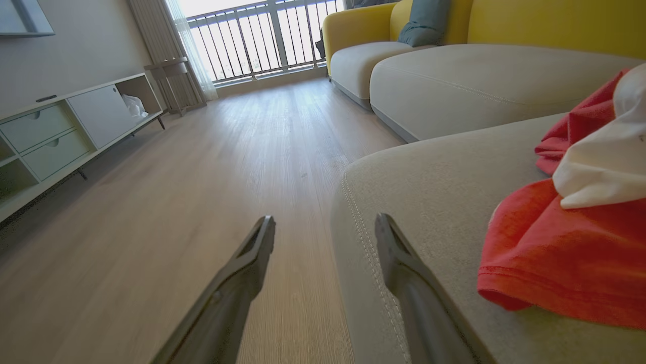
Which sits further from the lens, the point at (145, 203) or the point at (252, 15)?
The point at (252, 15) is the more distant one.
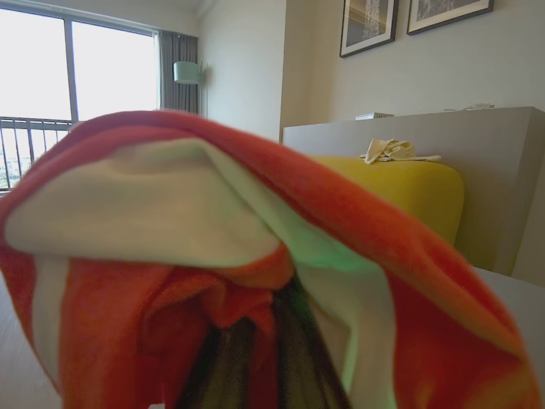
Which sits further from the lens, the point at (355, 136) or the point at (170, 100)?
The point at (170, 100) is the more distant one.
